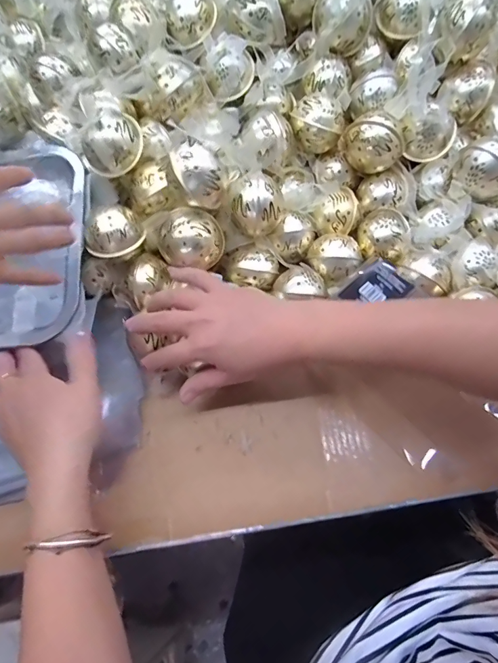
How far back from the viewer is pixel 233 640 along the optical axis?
1.518ft

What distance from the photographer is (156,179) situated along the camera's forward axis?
1.318ft

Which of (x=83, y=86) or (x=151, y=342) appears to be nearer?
(x=151, y=342)

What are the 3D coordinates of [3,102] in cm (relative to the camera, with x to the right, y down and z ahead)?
(-28.7, -26.4, 50.5)

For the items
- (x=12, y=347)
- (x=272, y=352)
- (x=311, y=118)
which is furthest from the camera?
(x=311, y=118)

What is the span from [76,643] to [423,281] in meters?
0.389

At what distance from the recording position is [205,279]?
0.357 meters

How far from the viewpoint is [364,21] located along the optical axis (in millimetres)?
438

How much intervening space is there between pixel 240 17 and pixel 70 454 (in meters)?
0.456

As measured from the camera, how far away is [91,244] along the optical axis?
15.42 inches

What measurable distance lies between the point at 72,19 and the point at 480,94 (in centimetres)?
44.8

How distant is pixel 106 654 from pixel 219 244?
330 mm

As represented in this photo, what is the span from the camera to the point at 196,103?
0.411 m

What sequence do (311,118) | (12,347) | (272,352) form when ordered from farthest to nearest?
(311,118) > (12,347) > (272,352)

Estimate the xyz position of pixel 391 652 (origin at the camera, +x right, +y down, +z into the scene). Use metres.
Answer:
(0.081, 0.183, 0.204)

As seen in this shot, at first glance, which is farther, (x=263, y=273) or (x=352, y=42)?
(x=352, y=42)

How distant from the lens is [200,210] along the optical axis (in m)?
0.372

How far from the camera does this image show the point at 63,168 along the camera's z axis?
42.8 cm

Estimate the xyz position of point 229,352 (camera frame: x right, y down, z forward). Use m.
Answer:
(-0.015, 0.019, 0.320)

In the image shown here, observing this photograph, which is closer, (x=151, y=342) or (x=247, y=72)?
(x=151, y=342)

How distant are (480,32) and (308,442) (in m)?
0.421

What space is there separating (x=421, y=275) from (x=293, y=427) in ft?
0.613

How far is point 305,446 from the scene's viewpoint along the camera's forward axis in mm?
367
